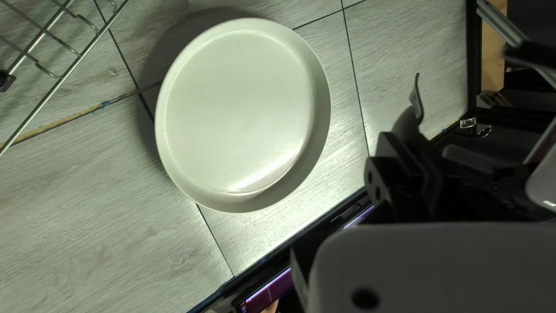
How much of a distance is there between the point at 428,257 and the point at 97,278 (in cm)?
41.0

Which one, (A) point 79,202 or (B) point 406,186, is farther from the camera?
(A) point 79,202

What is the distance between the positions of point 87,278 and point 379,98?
0.506m

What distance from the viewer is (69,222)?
342 millimetres

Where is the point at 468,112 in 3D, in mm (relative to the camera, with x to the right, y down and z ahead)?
(433, -100, 701)

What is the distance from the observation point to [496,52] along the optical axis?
683 millimetres

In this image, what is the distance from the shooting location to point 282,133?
457mm

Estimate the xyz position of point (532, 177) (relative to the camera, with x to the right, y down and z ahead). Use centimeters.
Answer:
(20.2, 1.7, 24.6)

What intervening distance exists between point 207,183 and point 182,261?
115 millimetres

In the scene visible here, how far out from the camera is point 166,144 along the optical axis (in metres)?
0.372

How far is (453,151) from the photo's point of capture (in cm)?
28.4

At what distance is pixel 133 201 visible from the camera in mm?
373

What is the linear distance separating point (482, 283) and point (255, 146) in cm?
38.2

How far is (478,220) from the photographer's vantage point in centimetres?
10.5

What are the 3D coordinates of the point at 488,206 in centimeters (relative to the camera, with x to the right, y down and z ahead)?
(7.4, 1.7, 10.8)

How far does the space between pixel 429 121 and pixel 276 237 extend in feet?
1.301

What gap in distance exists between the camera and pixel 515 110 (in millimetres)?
632

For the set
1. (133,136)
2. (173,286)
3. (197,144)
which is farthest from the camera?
(173,286)

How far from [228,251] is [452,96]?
1.821 feet

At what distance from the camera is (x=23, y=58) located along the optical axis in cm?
28.3

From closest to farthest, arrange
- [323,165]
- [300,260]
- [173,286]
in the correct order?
[300,260] → [173,286] → [323,165]

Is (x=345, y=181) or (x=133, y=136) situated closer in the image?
(x=133, y=136)
